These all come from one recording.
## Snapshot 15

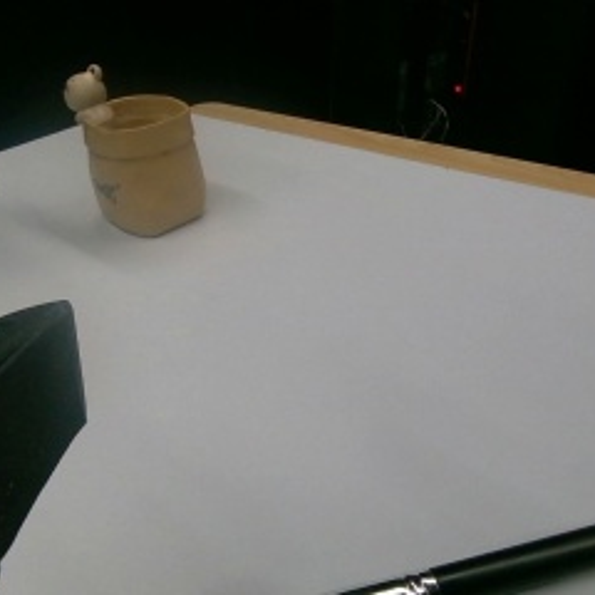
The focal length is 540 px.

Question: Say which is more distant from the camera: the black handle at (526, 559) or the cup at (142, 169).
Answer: cup

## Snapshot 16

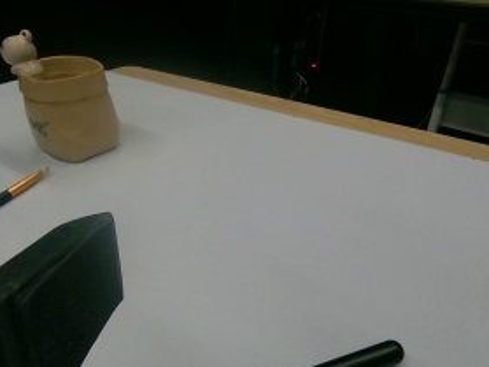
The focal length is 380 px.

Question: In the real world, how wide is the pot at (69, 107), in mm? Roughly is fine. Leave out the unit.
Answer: 70

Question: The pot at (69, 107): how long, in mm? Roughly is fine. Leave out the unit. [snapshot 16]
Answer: 102

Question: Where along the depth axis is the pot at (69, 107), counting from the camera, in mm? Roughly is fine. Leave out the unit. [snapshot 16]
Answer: 320

